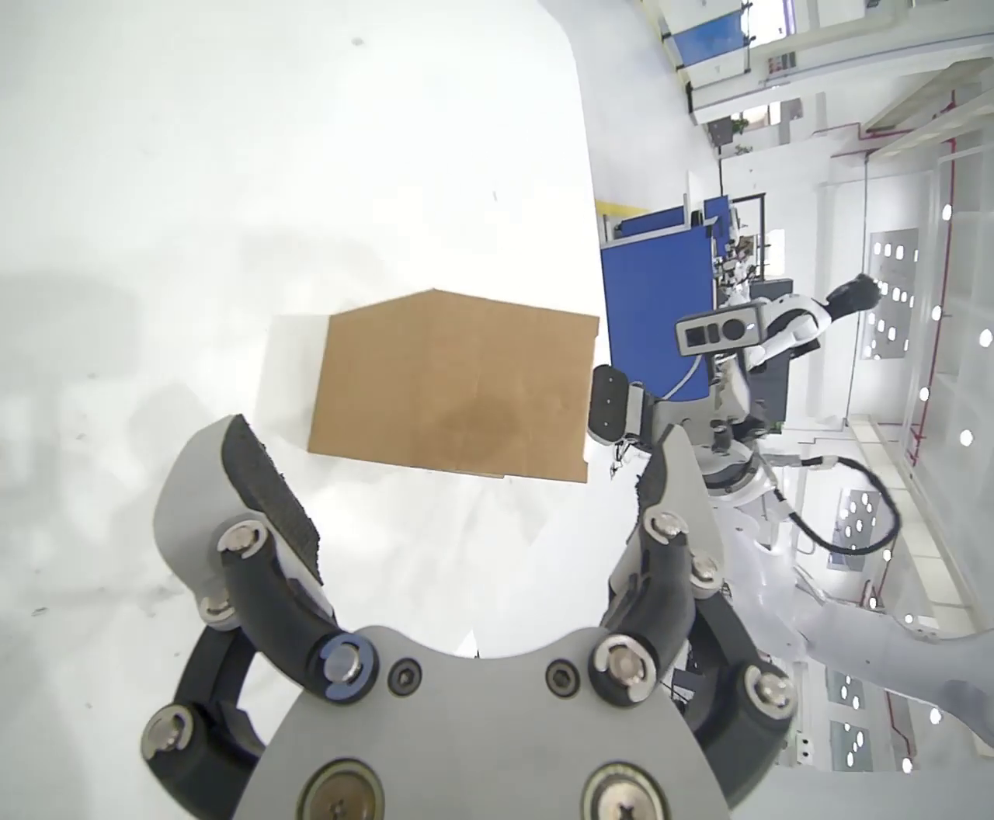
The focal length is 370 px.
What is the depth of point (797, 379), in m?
5.738
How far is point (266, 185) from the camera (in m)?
0.177
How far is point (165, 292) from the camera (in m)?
0.146
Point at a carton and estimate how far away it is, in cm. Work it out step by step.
Position in the image: (454, 385)
Endpoints: (446, 470), (467, 297)
Apparent size = sqrt((467 - 446)^2 + (470 - 297)^2) = 174 px
Physical size: about 7.7 cm
Depth = focal length * physical size / apparent size = 370 * 7.7 / 174 = 16.4 cm
